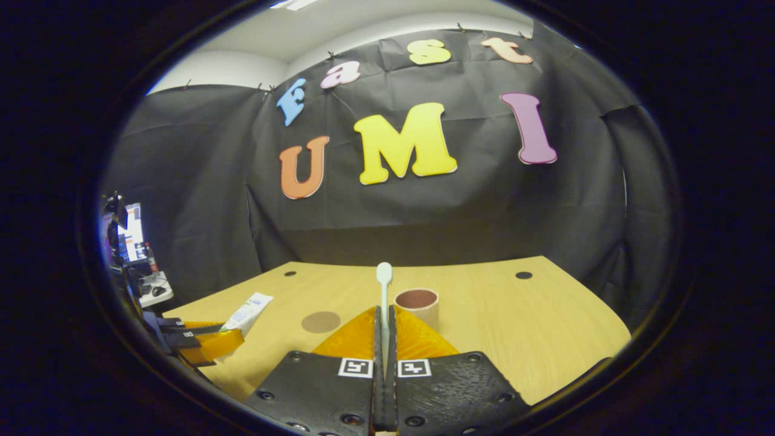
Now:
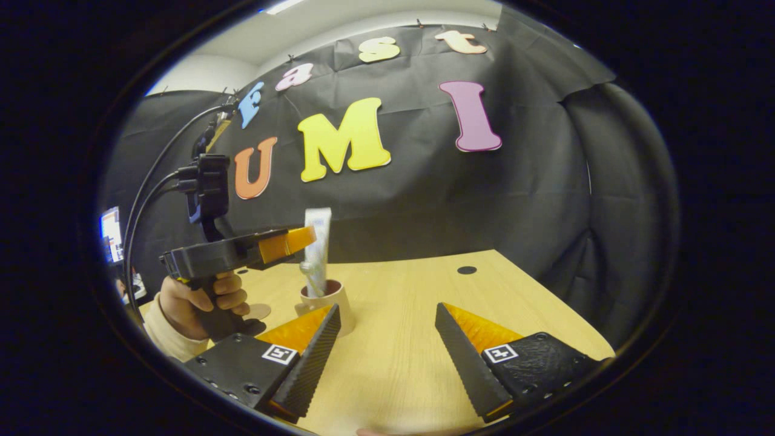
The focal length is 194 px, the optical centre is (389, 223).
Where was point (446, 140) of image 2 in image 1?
[509, 151]
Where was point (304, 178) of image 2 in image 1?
[363, 180]
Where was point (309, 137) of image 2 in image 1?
[368, 139]
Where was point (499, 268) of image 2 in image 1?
[551, 274]
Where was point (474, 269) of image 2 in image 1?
[530, 274]
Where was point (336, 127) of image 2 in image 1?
[398, 130]
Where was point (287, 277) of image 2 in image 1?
[347, 281]
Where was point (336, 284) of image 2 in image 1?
[432, 295]
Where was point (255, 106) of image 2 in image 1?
[299, 104]
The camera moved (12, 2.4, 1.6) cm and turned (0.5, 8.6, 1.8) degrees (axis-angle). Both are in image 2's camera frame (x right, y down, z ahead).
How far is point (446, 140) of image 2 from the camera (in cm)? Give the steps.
Same point in image 1: (509, 151)
Lens distortion: too large to triangulate
Estimated depth ≈ 53.3 cm
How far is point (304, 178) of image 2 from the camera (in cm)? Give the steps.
Same point in image 1: (363, 180)
Lens distortion: too large to triangulate
Estimated depth ≈ 66.9 cm
